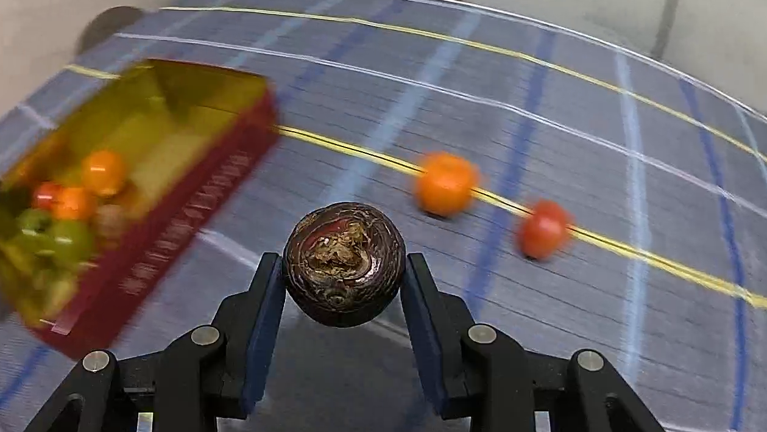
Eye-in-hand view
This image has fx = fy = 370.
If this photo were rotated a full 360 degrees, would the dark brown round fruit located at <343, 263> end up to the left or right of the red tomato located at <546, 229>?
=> left
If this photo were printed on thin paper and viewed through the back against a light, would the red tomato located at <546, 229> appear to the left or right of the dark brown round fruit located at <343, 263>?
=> left
